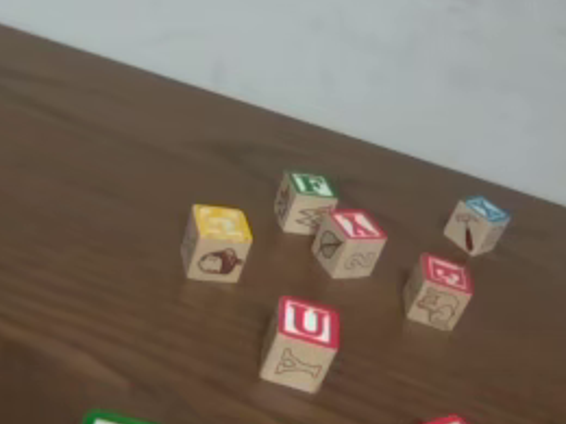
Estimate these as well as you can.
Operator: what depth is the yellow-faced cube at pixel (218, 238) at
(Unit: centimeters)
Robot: Its depth is about 38.4 centimeters.
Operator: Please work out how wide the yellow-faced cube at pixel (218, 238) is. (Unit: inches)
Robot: I'd say 1.4 inches.
